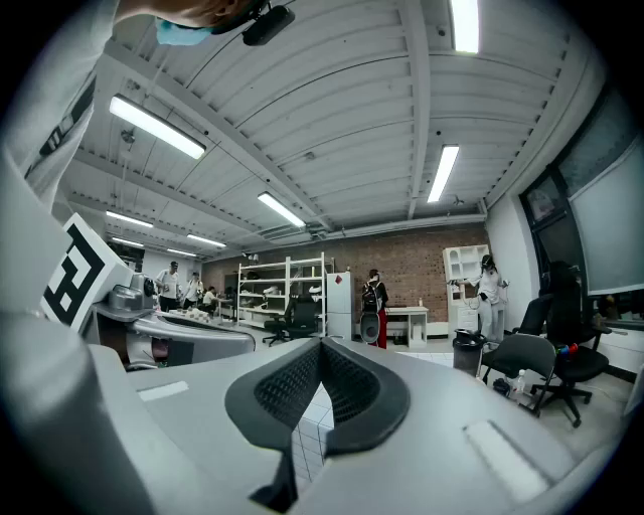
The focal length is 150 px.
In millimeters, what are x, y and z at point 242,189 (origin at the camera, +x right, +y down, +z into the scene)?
(-1476, -1306, 2441)

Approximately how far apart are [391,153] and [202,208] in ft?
11.865

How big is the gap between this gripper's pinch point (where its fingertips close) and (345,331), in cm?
323.7

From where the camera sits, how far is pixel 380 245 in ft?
11.701

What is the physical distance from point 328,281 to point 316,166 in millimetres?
2272

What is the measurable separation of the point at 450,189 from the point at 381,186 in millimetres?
1406

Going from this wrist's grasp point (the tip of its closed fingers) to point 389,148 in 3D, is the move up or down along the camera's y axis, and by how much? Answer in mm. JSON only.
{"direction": "up", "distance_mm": 1558}

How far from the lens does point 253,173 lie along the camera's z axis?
2.080 metres

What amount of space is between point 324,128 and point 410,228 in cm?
293.2

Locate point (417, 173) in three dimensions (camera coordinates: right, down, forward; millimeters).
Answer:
(1354, -1258, 1802)

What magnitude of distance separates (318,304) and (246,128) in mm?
3367

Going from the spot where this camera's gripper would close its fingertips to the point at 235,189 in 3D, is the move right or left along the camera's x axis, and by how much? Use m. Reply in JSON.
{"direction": "left", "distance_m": 1.578}

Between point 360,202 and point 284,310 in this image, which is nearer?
point 360,202

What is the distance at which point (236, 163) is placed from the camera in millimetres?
1827

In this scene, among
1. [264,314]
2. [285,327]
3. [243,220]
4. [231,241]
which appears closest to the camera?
[285,327]

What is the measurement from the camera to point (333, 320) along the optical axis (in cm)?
312.9

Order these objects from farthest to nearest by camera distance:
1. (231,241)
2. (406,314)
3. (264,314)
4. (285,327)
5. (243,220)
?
1. (231,241)
2. (264,314)
3. (243,220)
4. (285,327)
5. (406,314)

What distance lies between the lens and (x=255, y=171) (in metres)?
2.037

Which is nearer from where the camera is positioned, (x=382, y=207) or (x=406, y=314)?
(x=406, y=314)

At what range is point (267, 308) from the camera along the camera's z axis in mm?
4122

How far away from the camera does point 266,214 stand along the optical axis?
3.394 m

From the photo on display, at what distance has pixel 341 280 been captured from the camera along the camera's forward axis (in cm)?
321.9

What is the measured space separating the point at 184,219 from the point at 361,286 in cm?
495.2

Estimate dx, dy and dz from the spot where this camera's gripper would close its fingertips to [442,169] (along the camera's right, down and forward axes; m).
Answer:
(1.519, -1.213, 1.351)

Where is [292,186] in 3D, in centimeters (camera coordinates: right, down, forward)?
(-50.6, -123.7, 235.3)

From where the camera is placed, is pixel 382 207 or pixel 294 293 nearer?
pixel 382 207

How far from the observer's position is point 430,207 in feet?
9.607
